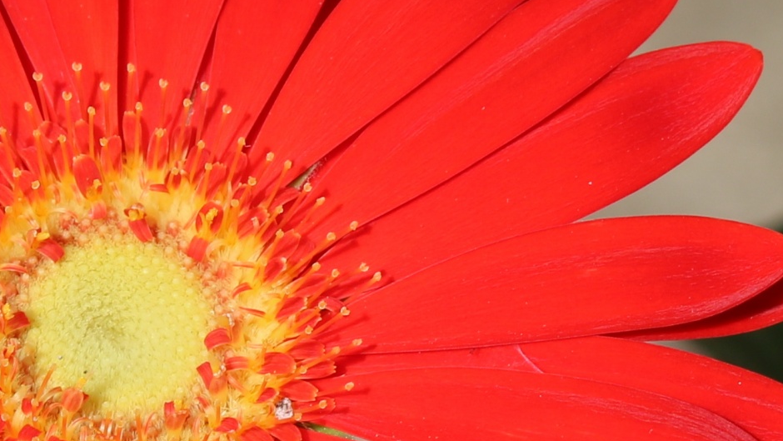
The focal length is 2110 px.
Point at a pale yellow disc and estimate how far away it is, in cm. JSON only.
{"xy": [119, 324], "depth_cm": 16.0}
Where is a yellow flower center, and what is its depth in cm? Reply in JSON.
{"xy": [129, 302], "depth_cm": 16.2}
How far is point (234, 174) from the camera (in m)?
0.157
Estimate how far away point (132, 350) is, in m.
0.159
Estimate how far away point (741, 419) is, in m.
0.136
